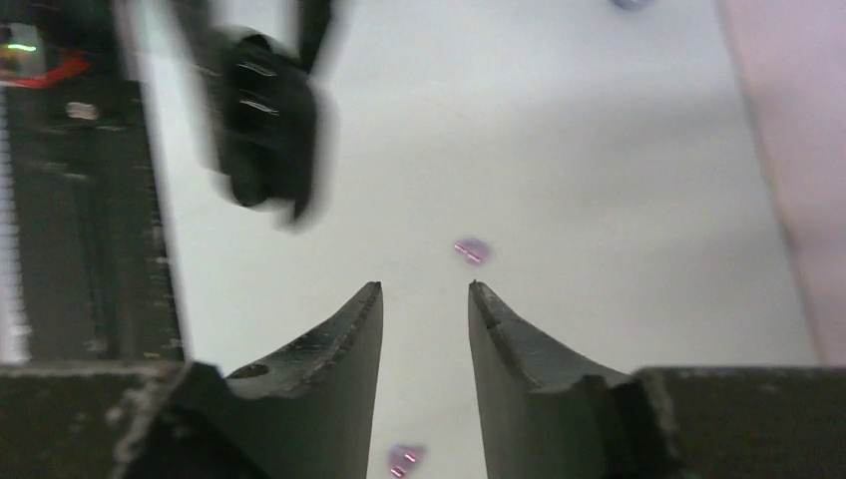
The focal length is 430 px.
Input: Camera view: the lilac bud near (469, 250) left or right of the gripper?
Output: right
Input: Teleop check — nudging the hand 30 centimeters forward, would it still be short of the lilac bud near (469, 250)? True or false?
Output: False
